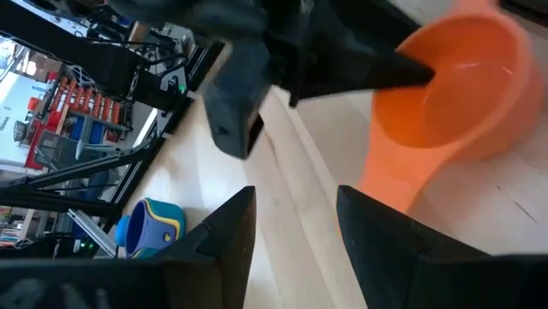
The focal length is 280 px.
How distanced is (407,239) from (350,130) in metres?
0.158

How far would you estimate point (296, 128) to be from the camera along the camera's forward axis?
0.267 m

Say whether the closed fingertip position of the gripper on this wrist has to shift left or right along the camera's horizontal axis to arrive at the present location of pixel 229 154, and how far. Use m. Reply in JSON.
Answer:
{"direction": "left", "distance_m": 0.034}

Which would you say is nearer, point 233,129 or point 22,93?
point 233,129

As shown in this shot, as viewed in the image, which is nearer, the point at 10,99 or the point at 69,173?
the point at 69,173

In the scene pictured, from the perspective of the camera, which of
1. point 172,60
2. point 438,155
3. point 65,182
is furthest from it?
point 65,182

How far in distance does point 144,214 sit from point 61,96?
3.970 meters

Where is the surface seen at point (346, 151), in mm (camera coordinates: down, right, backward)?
(-2, 56, -214)

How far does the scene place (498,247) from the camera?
0.130m

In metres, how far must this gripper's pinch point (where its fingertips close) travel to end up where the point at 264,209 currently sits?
0.168

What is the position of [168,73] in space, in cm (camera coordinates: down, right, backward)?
(-15.4, -20.3, -52.8)

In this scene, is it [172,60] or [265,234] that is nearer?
[265,234]

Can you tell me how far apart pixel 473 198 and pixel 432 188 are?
0.020 metres

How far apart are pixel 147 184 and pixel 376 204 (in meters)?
0.593

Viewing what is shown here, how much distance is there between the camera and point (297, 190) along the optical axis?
0.799 feet

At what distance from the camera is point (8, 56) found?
11.140 ft

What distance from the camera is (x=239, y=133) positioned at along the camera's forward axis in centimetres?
12.6

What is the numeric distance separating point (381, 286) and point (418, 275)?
0.018 metres

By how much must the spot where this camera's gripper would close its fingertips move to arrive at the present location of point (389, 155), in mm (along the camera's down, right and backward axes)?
(-17, 49, -32)

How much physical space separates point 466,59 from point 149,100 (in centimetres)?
48.6

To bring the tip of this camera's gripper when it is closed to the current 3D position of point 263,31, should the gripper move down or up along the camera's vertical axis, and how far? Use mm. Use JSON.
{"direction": "up", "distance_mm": 73}

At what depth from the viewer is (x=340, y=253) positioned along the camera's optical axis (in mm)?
194

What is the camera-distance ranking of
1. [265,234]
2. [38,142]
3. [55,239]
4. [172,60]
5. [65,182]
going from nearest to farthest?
[265,234] → [172,60] → [65,182] → [55,239] → [38,142]

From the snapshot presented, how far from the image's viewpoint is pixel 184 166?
1.513 ft

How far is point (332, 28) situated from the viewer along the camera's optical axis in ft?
0.445

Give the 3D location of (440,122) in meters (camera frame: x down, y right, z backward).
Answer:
(-0.018, 0.094, -0.155)

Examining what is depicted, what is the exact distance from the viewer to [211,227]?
0.230ft
